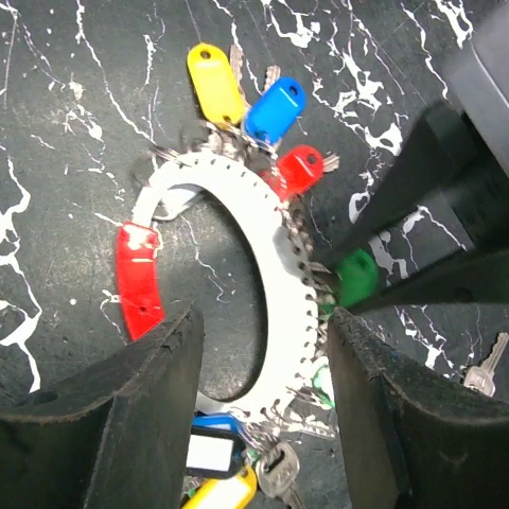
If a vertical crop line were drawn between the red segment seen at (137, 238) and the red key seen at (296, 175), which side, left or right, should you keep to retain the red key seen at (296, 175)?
right
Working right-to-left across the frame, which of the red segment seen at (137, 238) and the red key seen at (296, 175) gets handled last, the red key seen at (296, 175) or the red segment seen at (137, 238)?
the red segment
